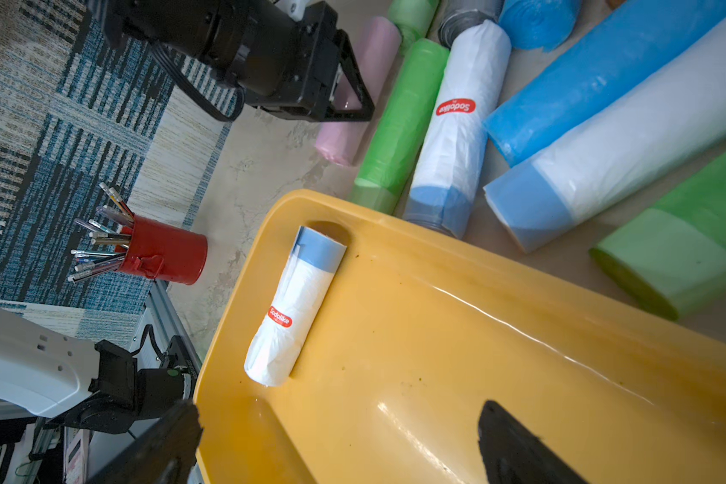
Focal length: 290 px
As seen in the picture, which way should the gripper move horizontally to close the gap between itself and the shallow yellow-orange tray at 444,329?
Right
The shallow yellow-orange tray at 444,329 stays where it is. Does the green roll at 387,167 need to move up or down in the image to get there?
Down
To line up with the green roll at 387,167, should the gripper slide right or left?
Right
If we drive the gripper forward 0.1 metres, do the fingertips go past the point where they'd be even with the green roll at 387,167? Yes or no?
No
